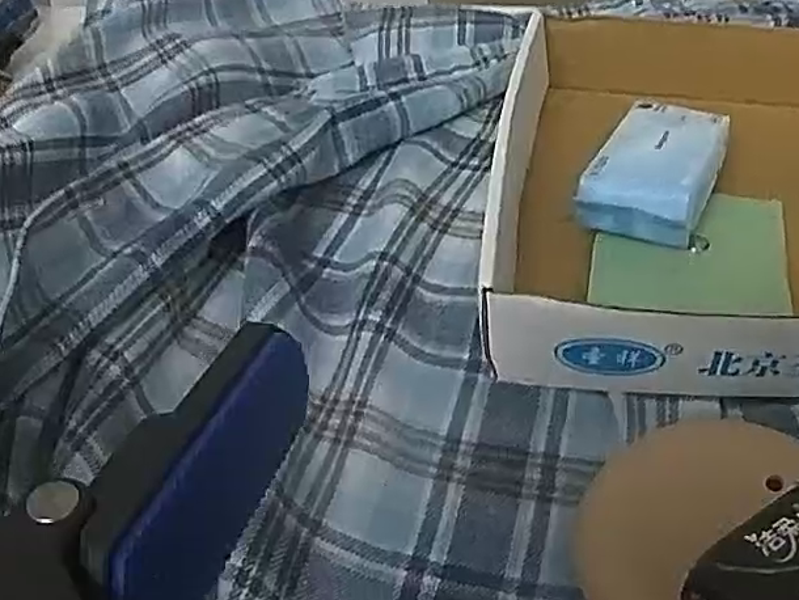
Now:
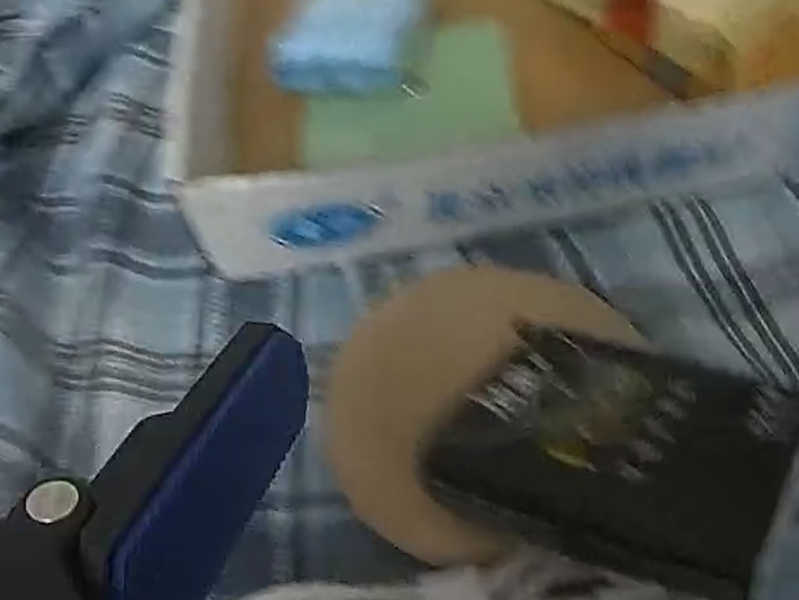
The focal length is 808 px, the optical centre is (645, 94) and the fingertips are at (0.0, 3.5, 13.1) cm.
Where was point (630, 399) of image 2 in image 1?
out of view
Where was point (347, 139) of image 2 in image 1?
[633, 281]
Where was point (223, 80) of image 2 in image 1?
[518, 198]
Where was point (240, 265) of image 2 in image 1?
[518, 372]
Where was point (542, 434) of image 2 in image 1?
out of view
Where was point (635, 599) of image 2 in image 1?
out of view
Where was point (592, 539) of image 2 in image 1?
out of view
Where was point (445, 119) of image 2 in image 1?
[724, 283]
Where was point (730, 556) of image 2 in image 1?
out of view
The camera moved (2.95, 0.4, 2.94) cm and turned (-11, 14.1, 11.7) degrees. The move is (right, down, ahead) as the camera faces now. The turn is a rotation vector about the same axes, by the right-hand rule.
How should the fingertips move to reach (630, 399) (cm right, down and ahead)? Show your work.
In image 1: out of view, so can't triangulate
Estimated depth ~ 14.1 cm
Right of the camera ~ -0.3 cm
Down from the camera ~ 5.6 cm
From the fingertips = (right, down, depth) - fingertips = (-0.3, 5.6, 14.1) - (0.0, 3.5, 13.1) = (-0.3, 2.1, 1.0) cm
Would the fingertips close on that exact spot? no
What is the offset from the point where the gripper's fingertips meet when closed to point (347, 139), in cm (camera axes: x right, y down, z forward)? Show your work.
In image 1: (633, 281)
Lens distortion: too large to triangulate
Estimated depth ~ 23.8 cm
Right of the camera ~ -9.2 cm
Down from the camera ~ 1.4 cm
From the fingertips = (right, down, depth) - fingertips = (-9.2, 1.4, 23.8) - (0.0, 3.5, 13.1) = (-9.2, -2.1, 10.7) cm
Would the fingertips close on that exact spot? no
